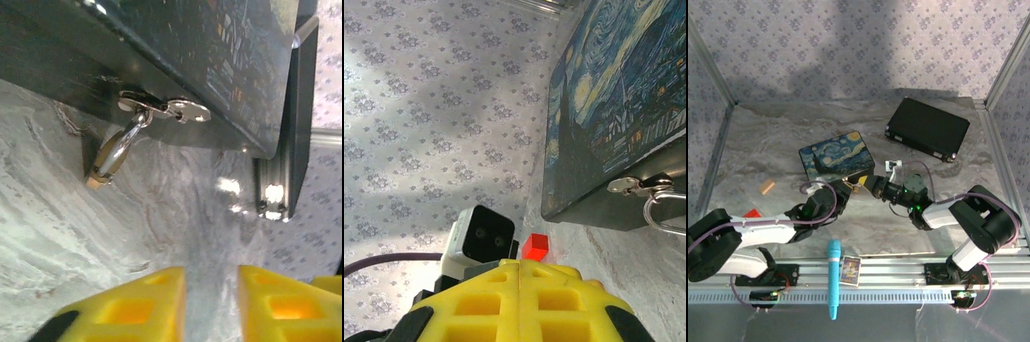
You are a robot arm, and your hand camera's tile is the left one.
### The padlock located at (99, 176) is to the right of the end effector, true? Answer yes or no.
no

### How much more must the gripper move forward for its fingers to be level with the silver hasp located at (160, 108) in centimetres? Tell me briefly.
About 3 cm along the axis.

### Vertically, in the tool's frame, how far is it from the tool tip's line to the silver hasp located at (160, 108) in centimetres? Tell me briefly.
Should be 5 cm up.

